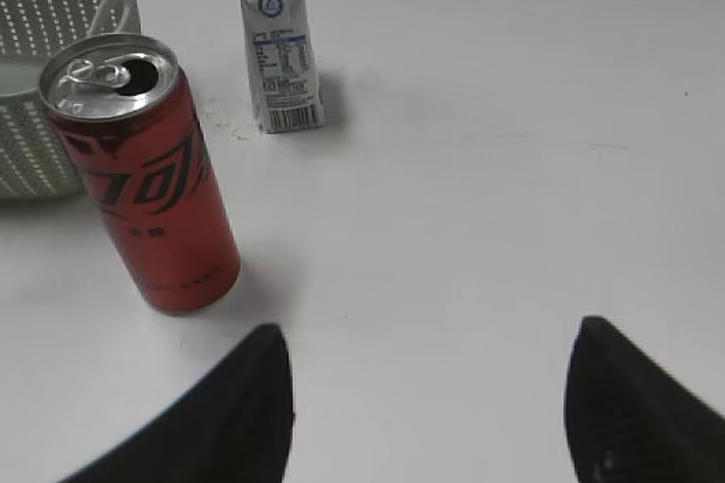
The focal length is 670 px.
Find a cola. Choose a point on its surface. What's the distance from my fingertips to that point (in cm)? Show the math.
Where the fingertips would meet: at (434, 377), depth ~ 12.1 cm
Cola: at (141, 179), depth ~ 28.6 cm
Forward = object depth - fingertip depth = 28.6 - 12.1 = 16.5 cm
Right of the fingertips ~ -12.5 cm
Down from the fingertips ~ -4.9 cm
Distance = sqrt(forward**2 + right**2 + down**2) = sqrt(16.5**2 + (-12.5)**2 + (-4.9)**2) = 21.3 cm
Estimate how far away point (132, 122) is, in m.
0.27
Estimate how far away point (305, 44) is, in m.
0.41
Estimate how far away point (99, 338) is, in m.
0.36
